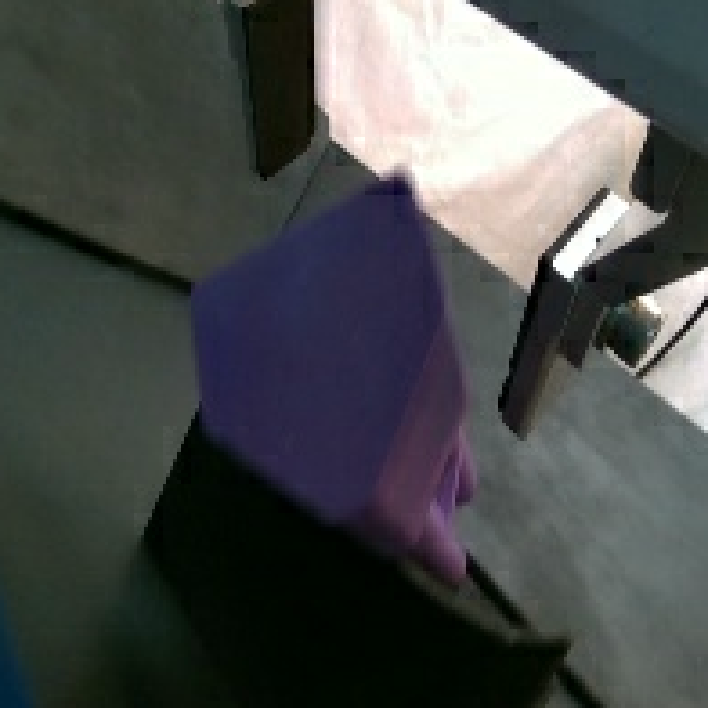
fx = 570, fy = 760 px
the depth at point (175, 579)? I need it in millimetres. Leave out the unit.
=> 184
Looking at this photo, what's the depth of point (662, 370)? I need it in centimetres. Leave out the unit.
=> 52.8
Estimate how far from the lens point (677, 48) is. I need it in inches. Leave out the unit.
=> 2.6
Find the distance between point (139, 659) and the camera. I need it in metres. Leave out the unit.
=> 0.153
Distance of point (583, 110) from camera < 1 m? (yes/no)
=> yes
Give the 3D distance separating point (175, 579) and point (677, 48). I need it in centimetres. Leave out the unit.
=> 17.4
